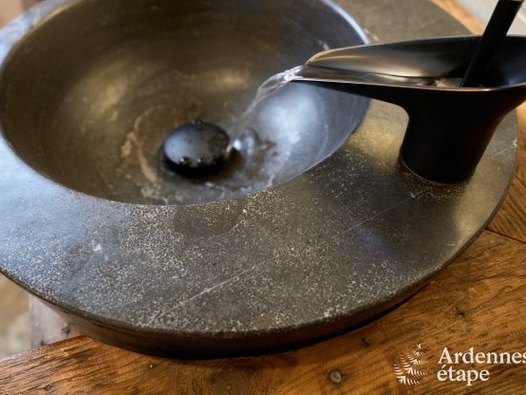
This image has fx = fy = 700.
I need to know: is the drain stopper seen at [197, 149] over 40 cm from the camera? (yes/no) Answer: Yes
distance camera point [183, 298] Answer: 47.3 cm
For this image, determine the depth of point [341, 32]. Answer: 65.6 cm
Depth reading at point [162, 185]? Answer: 67.3 cm
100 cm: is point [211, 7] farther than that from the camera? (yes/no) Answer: No
